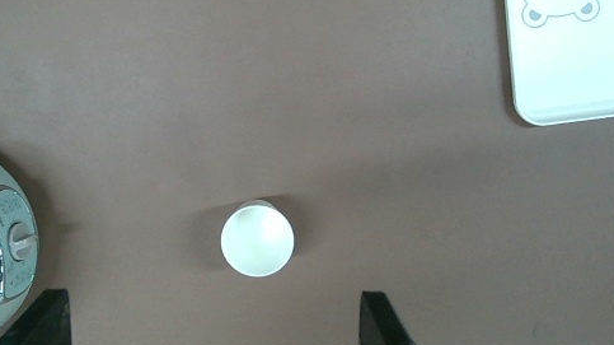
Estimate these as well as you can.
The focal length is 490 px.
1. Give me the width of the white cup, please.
Around 7.8 centimeters, I'd say.
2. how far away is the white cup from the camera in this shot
54.0 centimeters, roughly.
